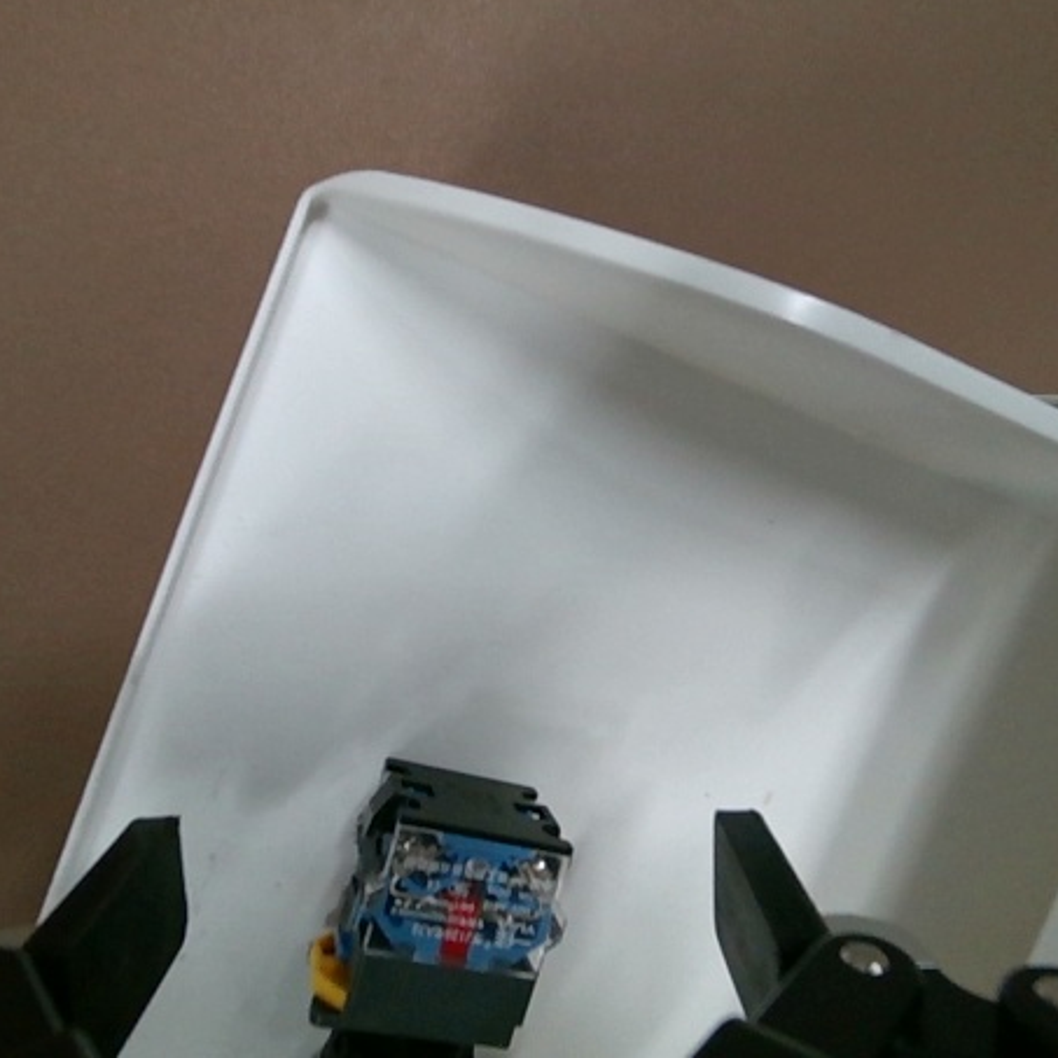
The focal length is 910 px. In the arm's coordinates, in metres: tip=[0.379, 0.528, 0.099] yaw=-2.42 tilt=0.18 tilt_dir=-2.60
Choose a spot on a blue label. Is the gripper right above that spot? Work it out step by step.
Blue label: pixel (458, 905)
Going straight down, the gripper lands at: (448, 830)
Offset right in the picture ≈ -0.001 m
Offset up in the picture ≈ -0.002 m
Picture right, in the arm's axes = (cos(yaw), sin(yaw)) = (cos(-2.42), sin(-2.42)) = (-0.751, -0.661)
Picture up, in the arm's axes = (-sin(yaw), cos(yaw)) = (0.661, -0.751)
Move = offset right * picture right + offset up * picture up = -0.001 * (-0.751, -0.661) + (-0.002) * (0.661, -0.751) = (-0.001, 0.002) m
New position = tip + move = (0.379, 0.528) + (-0.001, 0.002) = (0.378, 0.530) m
Length of the move = sqrt((-0.001)^2 + 0.002^2) = 0.002 m
Lined up (within 0.02 m)? 0.002 < 0.02, so yes
